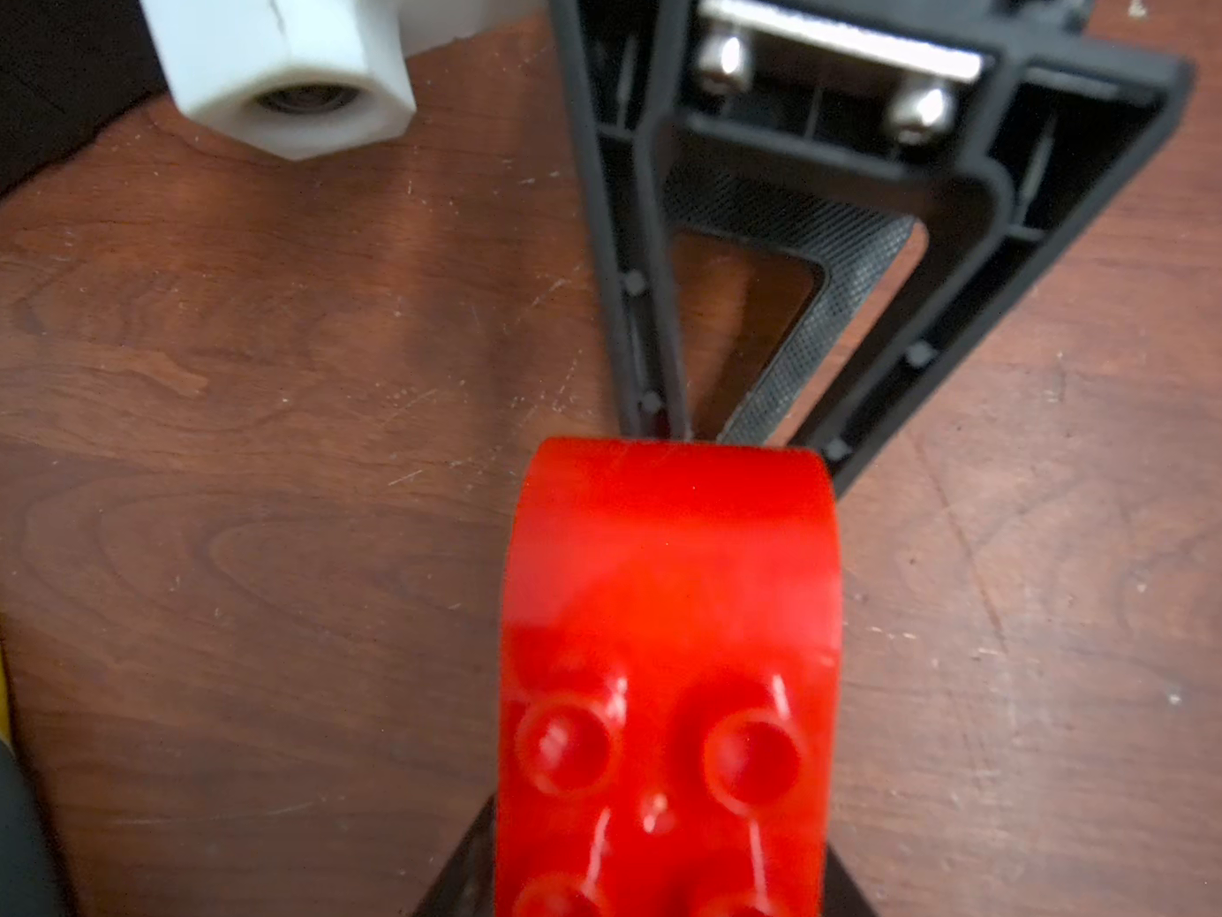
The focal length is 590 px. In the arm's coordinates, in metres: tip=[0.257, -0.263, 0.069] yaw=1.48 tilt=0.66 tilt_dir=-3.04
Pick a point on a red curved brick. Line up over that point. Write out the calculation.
Red curved brick: at (664, 658)
Going straight down, the gripper lands at: (646, 804)
Error right in the image ≈ 0.007 m
Error up in the image ≈ 0.026 m
Image right, in the arm's axes = (cos(yaw), sin(yaw)) = (cos(1.48), sin(1.48)) = (0.091, 0.996)
Image up, in the arm's axes = (-sin(yaw), cos(yaw)) = (-0.996, 0.091)
Move = error right × image right + error up × image up = 0.007 × (0.091, 0.996) + 0.026 × (-0.996, 0.091) = (-0.025, 0.009) m
New position = tip + move = (0.257, -0.263) + (-0.025, 0.009) = (0.232, -0.254) m
Distance to move = √((-0.025)² + 0.009²) = 0.027 m
Lined up already (within 0.02 m)? 0.027 ≥ 0.02, so no
